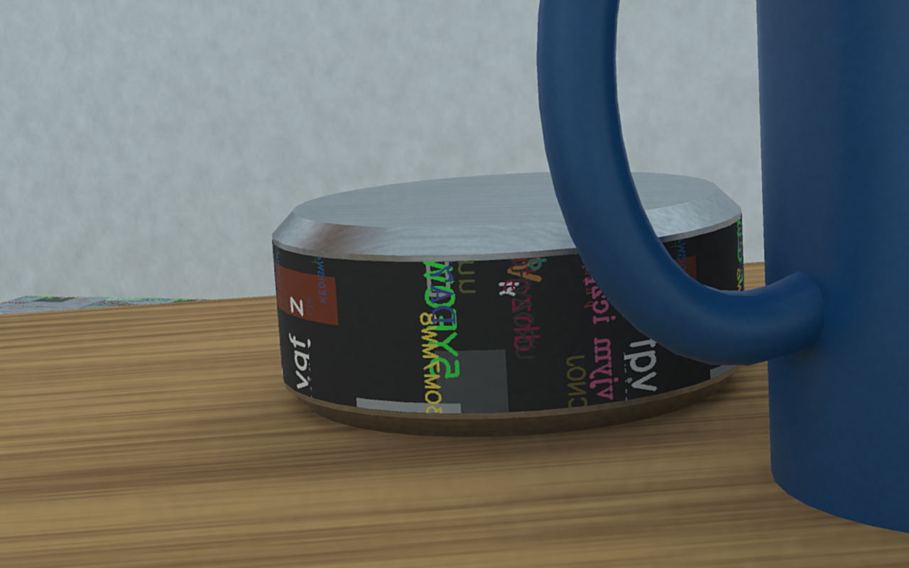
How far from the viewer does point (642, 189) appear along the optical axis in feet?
1.06

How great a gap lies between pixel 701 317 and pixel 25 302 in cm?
168.2

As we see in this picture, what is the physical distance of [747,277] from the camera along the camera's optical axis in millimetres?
432

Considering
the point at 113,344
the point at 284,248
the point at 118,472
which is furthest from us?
the point at 113,344

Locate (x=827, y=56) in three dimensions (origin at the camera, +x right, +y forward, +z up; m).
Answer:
(0.048, 0.232, 0.029)

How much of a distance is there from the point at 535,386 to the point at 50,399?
0.11 meters

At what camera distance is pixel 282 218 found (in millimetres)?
4509

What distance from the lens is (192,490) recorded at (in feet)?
0.90

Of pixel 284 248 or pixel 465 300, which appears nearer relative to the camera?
pixel 465 300

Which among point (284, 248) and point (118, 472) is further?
point (284, 248)

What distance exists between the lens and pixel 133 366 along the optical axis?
0.37 metres

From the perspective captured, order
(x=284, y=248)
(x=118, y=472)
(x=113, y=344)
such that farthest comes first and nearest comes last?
(x=113, y=344) > (x=284, y=248) > (x=118, y=472)

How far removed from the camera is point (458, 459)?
0.929 feet

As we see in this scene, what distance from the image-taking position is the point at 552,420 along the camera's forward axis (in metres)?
0.29

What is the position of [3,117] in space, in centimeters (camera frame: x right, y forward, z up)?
(-128.3, 512.4, 47.4)

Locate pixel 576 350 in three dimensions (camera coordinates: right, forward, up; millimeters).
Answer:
(20, 290, -11)

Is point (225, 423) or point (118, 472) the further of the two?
point (225, 423)

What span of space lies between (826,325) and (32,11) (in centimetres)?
494.3

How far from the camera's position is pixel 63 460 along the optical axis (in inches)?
11.70

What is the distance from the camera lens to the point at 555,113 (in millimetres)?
224

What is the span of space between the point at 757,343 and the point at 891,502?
27 mm

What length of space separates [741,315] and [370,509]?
0.06m

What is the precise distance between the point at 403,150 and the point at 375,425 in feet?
12.94
